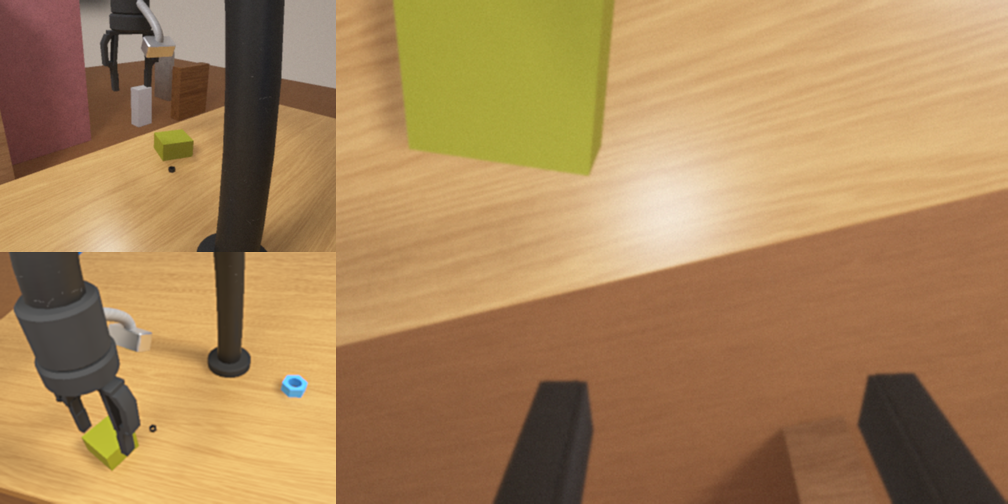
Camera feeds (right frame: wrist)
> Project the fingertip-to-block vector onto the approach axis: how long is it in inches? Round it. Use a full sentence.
The approach depth from the fingertips to the block is about 4 inches.
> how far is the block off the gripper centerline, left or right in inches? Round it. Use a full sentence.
Measured left/right from the fingertips, the block sits 3 inches left.
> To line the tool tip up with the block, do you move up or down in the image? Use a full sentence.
For the jaws to point directly at the block, the camera frame direction is up.
